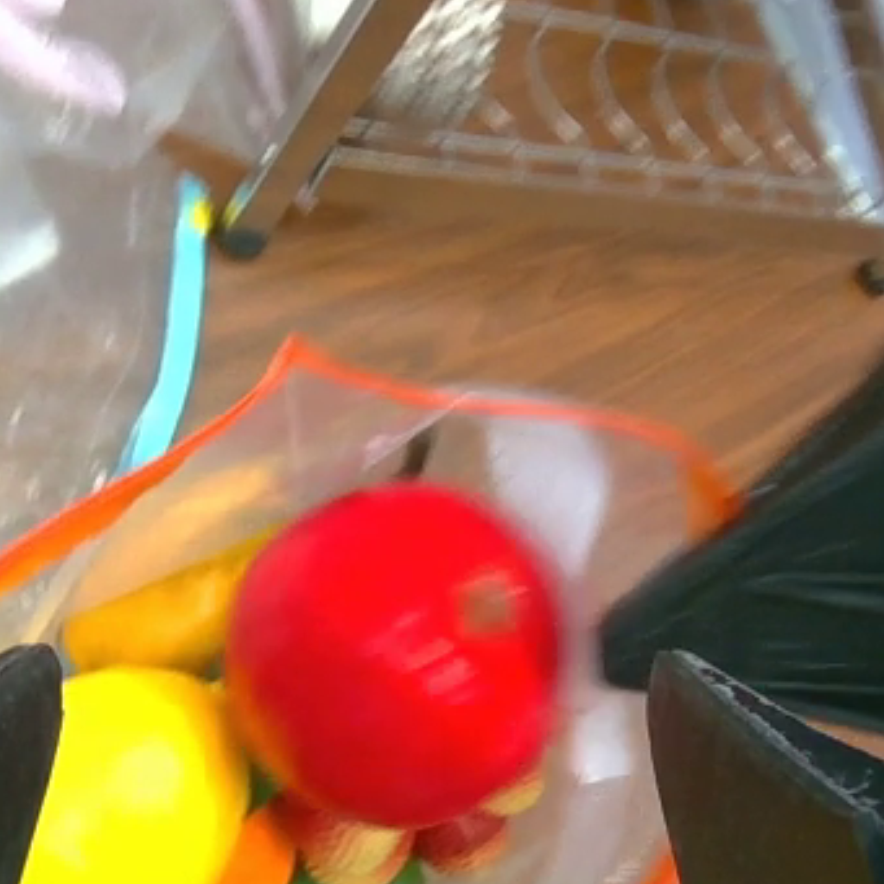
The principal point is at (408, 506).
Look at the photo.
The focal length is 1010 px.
how far away is the lemon from the gripper's fingertips in x, y and z? use cm and camera axes x right, y down, z forward, measuring from the fingertips.
Answer: [-5.5, 4.5, 6.8]
vector from the fingertips to the red apple, camera axes (x right, y down, z forward), in cm?
Answer: [0.5, 0.6, 5.4]
what's the x/y/z offset of the teal strip from the fingertips in cm? camera axes: x right, y down, z forward
Answer: [-8.3, -9.9, 25.1]
